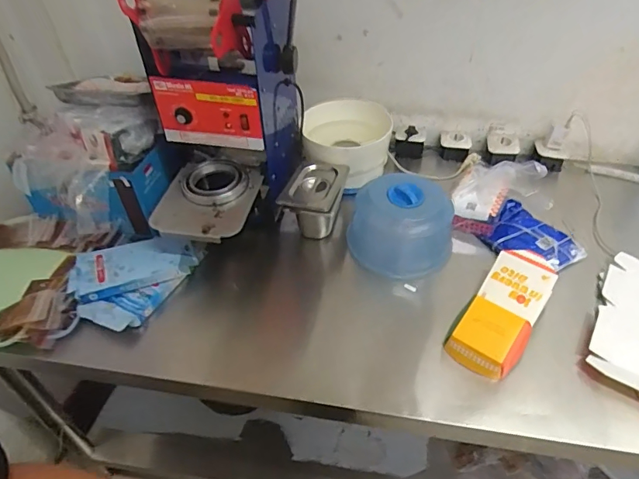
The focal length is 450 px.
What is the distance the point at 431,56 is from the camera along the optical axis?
3.537 ft

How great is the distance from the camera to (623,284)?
0.841m

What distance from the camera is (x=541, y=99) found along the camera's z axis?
109.6 cm

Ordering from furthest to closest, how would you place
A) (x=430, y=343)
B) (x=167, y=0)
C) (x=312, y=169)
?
(x=312, y=169) > (x=430, y=343) > (x=167, y=0)

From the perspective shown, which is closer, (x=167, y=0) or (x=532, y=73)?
(x=167, y=0)

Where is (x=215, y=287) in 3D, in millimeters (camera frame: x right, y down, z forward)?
(-205, 96, 920)

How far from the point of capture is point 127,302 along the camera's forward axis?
0.843 m

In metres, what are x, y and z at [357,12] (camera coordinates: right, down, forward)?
(0.085, -0.502, 0.999)

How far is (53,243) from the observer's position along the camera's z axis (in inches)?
37.25

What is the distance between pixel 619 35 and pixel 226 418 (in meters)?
1.395

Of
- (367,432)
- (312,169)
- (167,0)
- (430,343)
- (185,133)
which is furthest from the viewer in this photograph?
(367,432)

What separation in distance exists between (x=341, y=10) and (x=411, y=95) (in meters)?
0.285

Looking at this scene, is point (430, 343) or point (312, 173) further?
point (312, 173)

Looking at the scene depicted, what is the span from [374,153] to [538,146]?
464mm

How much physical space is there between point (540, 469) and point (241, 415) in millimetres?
801

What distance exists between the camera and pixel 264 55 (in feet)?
2.890

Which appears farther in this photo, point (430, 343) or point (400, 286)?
point (400, 286)

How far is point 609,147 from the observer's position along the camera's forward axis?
43.45 inches

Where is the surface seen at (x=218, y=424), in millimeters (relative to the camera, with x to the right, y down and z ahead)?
(-283, 523, 1308)

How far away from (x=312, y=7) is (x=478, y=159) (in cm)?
54.5

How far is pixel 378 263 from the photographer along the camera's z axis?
34.67 inches

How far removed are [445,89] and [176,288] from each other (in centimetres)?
80.8

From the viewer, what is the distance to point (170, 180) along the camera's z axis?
94.9 cm
